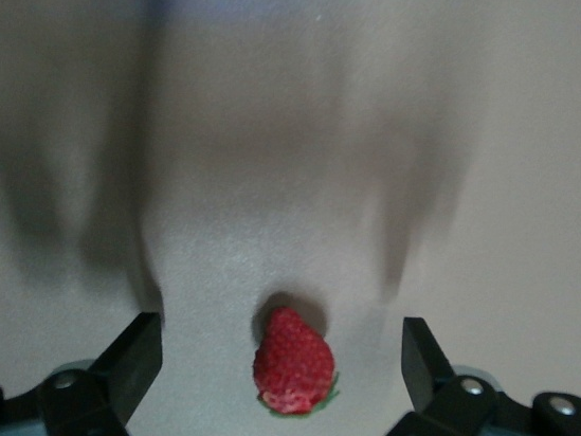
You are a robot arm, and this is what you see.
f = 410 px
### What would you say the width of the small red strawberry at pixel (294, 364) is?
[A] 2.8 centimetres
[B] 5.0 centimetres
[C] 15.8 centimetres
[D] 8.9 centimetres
[A]

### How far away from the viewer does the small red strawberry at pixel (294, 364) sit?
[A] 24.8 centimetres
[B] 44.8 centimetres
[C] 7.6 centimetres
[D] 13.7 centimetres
[D]

